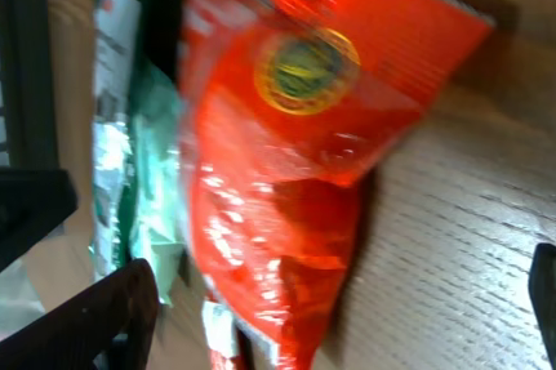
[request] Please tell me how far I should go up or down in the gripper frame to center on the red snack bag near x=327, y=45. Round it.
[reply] up: 5 centimetres
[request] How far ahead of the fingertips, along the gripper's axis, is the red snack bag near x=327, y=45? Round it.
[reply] 4 centimetres
